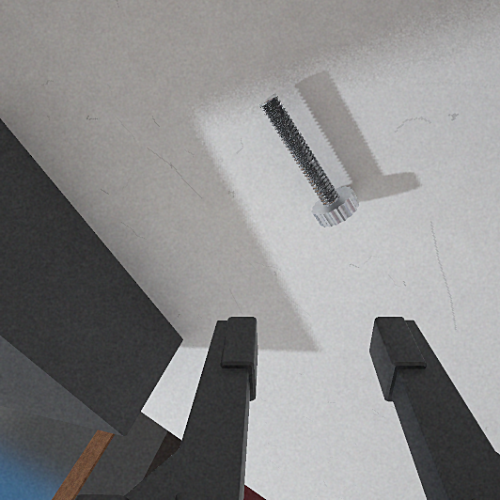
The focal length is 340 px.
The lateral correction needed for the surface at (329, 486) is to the right.
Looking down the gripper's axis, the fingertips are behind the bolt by 1.3 inches.
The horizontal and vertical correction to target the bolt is 0.3 inches to the right and 0.9 inches up.
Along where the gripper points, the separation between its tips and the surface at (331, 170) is 1.7 inches.
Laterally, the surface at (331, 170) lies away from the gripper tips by 0.3 inches to the right.
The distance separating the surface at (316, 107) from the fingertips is 2.5 inches.
